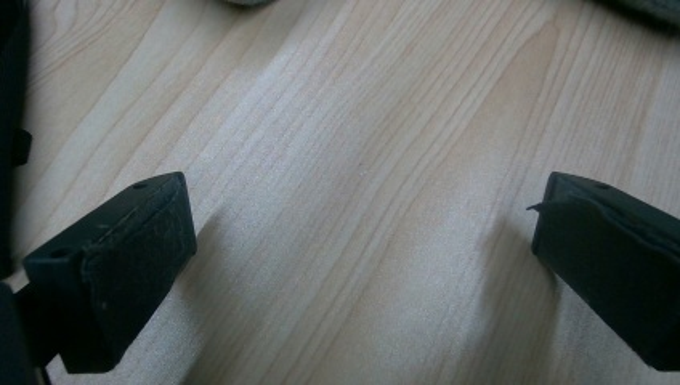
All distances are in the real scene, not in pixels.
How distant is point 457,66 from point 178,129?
9.5 cm

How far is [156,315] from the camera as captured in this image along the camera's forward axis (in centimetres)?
8.8

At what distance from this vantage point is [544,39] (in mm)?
125

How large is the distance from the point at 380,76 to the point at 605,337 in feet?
0.32

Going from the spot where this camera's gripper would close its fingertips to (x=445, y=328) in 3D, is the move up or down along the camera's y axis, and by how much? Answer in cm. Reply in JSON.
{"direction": "down", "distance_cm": 3.2}

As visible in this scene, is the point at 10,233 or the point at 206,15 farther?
the point at 206,15

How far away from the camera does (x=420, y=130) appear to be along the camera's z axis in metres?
0.11

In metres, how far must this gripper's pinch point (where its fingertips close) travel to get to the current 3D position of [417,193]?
0.02

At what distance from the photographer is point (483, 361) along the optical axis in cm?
8.5

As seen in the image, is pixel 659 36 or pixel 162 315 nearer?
pixel 162 315

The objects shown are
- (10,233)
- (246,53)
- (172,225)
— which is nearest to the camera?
(172,225)

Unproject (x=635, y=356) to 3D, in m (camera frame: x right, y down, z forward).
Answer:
(0.073, 0.040, 0.085)

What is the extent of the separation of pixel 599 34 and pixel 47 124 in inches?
7.58

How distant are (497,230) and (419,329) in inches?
1.40

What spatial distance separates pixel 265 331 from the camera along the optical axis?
8.7 cm

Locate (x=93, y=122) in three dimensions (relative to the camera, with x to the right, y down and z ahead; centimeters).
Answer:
(-7.8, -2.2, 11.0)

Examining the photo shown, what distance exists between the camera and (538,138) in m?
0.11

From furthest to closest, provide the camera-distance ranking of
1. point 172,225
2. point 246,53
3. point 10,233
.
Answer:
point 246,53
point 10,233
point 172,225

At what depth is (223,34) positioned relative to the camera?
0.407 feet

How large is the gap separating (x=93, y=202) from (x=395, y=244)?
0.09 m

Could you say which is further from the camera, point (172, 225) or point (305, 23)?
point (305, 23)

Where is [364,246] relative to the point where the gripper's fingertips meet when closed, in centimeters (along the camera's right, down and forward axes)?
(-0.3, 1.3, -1.6)

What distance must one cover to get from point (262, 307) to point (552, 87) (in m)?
0.12

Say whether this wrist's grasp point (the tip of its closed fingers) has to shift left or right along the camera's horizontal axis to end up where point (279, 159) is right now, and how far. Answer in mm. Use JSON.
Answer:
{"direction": "left", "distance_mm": 28}

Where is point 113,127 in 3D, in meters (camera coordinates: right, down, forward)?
(-0.072, -0.021, 0.109)

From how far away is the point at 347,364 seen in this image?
84 mm

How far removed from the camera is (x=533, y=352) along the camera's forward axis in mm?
86
